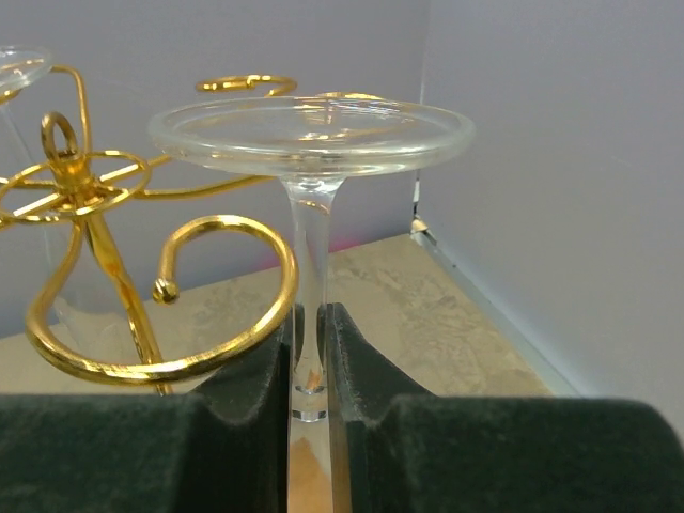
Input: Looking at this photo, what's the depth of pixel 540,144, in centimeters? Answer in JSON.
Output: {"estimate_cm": 44.6}
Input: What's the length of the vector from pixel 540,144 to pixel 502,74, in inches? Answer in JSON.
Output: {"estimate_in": 3.3}
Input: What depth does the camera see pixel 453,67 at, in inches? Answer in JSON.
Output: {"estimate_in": 21.3}
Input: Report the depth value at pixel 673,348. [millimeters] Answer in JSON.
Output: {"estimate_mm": 368}
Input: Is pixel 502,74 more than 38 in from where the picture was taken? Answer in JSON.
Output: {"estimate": false}
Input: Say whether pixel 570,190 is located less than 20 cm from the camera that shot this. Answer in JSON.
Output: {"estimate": false}
